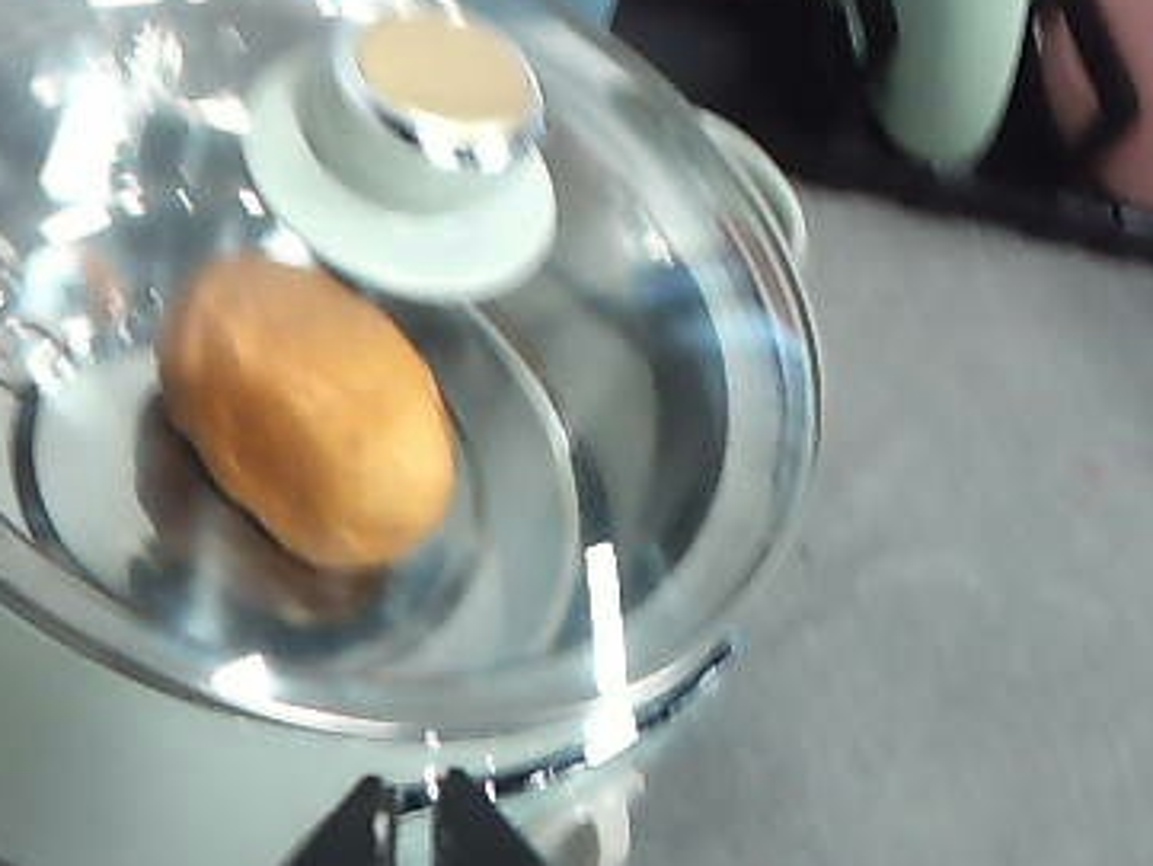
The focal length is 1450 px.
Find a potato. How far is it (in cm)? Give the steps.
Position in the image: (311, 410)
Opposite edges: (189, 286), (433, 530)
Size in pixels = √((433 - 189)² + (530 - 286)²) = 345 px
Actual size ≈ 9.0 cm
Depth = focal length × actual size / size in pixels = 1450 × 9.0 / 345 = 37.8 cm
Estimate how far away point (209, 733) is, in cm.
27.2
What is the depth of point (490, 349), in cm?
46.3
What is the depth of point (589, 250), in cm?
42.6
